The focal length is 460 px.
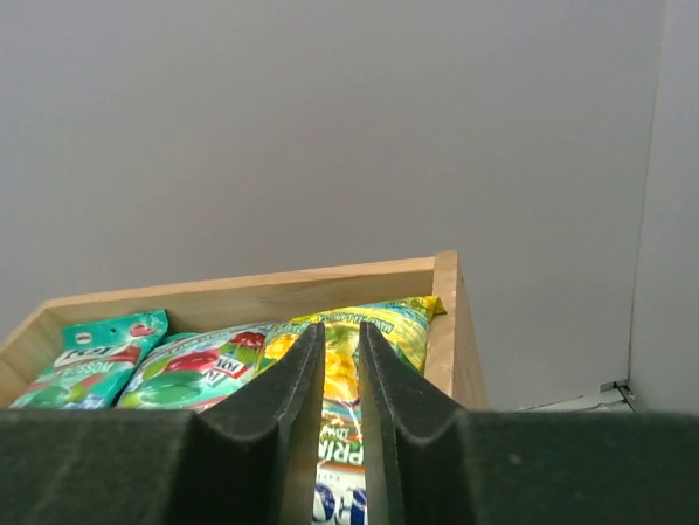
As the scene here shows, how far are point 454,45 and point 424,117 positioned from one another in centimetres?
7.1

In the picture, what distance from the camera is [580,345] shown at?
0.669 metres

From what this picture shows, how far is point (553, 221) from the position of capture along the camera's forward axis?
0.546m

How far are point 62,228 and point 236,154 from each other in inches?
8.75

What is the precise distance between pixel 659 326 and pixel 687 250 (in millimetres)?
137

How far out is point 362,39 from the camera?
430 mm

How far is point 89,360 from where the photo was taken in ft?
1.217

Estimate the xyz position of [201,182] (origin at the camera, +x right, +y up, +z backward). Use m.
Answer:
(-0.160, 0.086, -0.497)

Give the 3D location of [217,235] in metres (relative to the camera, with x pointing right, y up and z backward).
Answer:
(-0.153, 0.031, -0.533)

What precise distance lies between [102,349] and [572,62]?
516mm

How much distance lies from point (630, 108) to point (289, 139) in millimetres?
353

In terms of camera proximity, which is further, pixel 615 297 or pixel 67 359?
pixel 615 297

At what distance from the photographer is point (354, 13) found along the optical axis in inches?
16.45

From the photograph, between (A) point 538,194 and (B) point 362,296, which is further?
(A) point 538,194

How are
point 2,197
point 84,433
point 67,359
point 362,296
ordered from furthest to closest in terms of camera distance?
1. point 2,197
2. point 67,359
3. point 362,296
4. point 84,433

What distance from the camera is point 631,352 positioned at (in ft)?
2.196

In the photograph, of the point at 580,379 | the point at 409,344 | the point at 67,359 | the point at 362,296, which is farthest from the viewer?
the point at 580,379

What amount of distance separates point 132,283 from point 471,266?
0.421 metres

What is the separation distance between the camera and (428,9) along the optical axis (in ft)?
1.376

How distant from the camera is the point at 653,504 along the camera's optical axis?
0.098 feet

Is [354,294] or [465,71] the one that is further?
[465,71]

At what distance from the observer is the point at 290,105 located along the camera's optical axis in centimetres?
46.0

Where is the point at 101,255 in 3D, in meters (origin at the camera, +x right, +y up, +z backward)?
(-0.293, 0.008, -0.536)
